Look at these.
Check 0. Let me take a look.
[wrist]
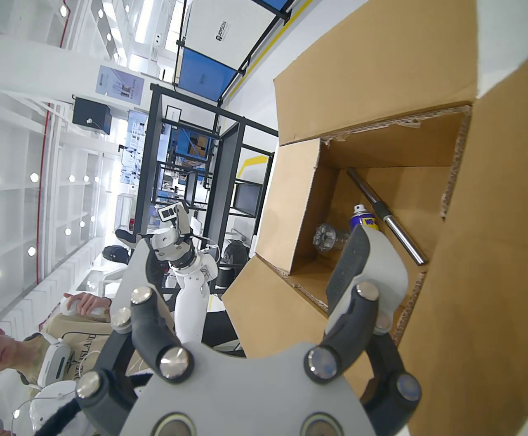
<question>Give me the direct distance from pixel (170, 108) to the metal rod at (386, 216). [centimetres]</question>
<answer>406.1 cm</answer>
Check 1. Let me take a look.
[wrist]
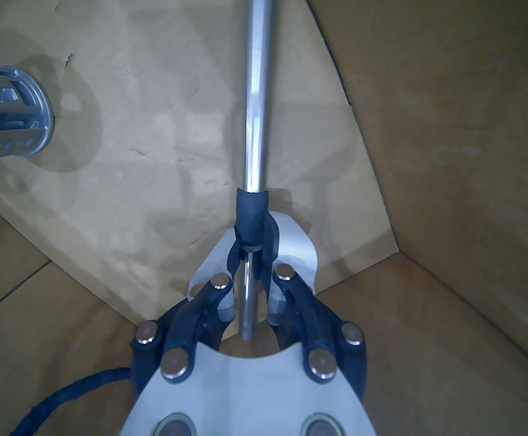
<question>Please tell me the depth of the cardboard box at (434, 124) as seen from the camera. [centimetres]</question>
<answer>8.5 cm</answer>
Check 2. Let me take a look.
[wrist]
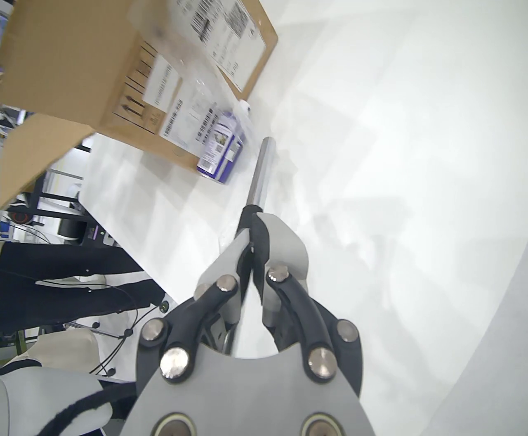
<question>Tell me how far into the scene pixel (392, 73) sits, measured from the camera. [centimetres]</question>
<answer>20.1 cm</answer>
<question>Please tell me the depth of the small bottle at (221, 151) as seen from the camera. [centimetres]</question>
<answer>27.8 cm</answer>
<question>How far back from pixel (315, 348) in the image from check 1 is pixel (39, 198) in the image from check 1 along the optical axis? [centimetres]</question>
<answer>7.1 cm</answer>
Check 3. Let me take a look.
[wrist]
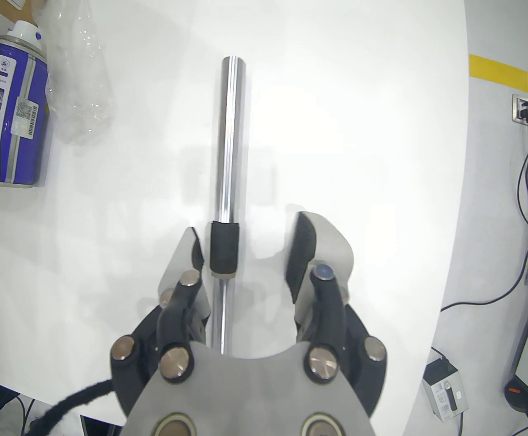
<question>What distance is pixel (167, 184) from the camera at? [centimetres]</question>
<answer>26.5 cm</answer>
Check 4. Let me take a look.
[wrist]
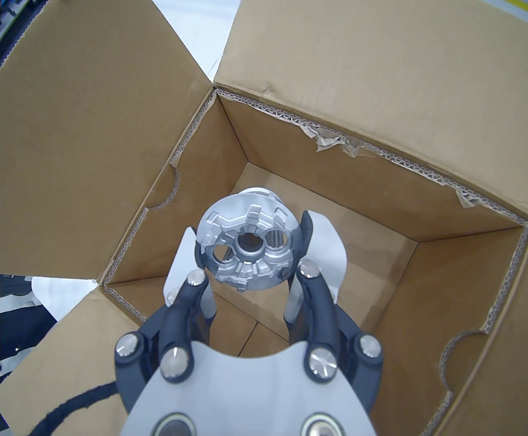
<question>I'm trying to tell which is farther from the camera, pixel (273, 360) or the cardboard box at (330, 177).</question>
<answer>The cardboard box at (330, 177)</answer>
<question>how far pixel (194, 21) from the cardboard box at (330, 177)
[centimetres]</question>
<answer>59.3 cm</answer>
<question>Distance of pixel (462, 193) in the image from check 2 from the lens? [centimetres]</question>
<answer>16.2 cm</answer>
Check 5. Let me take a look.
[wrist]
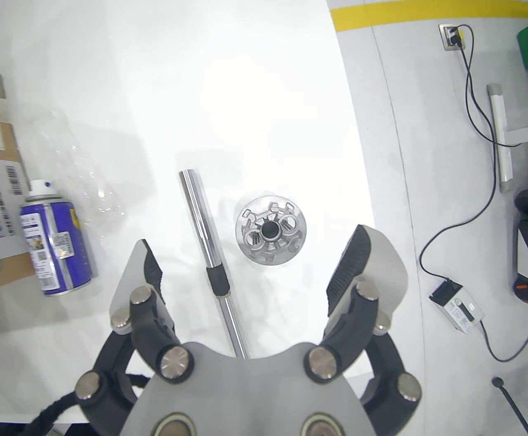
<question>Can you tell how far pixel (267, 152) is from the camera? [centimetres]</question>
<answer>20.9 cm</answer>
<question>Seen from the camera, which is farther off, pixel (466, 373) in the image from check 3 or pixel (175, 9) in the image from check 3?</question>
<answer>Pixel (466, 373) in the image from check 3</answer>
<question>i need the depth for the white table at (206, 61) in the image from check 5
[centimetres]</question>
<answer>19.3 cm</answer>
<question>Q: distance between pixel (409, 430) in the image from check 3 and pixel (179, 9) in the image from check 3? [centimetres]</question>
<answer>142.8 cm</answer>
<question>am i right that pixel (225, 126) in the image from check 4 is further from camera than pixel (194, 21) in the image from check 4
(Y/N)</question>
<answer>N</answer>
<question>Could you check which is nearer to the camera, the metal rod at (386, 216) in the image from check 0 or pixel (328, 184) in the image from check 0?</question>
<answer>The metal rod at (386, 216) in the image from check 0</answer>
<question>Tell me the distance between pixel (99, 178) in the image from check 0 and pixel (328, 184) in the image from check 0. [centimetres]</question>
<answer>584.9 cm</answer>
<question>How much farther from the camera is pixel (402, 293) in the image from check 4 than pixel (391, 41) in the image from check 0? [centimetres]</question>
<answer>7.5 cm</answer>
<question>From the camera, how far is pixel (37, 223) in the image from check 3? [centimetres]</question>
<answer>26.9 cm</answer>
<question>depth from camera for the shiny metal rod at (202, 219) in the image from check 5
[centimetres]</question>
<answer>21.0 cm</answer>
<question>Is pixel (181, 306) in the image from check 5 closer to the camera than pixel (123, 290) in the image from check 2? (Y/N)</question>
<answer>Y</answer>
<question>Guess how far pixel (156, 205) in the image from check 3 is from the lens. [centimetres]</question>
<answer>26.9 cm</answer>
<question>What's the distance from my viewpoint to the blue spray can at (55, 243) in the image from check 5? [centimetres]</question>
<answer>18.4 cm</answer>
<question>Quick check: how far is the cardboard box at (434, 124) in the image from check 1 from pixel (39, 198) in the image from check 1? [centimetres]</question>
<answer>24.6 cm</answer>
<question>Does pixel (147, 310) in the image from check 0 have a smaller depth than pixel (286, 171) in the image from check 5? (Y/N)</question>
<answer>Y</answer>
